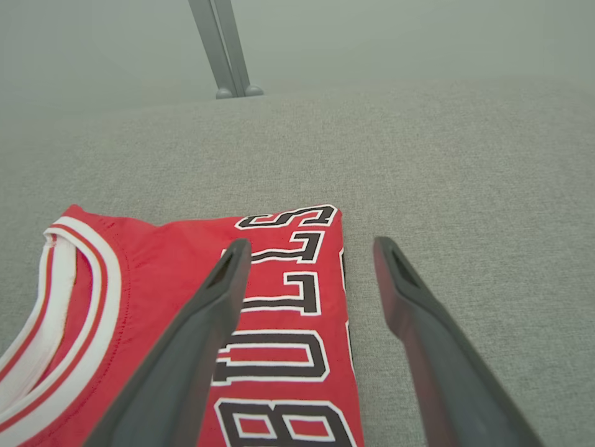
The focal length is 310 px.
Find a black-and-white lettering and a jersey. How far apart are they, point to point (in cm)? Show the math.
Black-and-white lettering: at (277, 413), depth ≈ 14.6 cm
Jersey: at (125, 267), depth ≈ 19.8 cm
Difference in the image plane ≈ 12.1 cm
Depth difference = 19.8 − 14.6 = 5.2 cm
Distance = √(difference in the image plane² + depth difference²) = √(12.1² + 5.2²) = 13.2 cm
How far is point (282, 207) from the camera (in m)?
0.257
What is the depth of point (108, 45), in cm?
60.7
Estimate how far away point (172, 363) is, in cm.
6.4
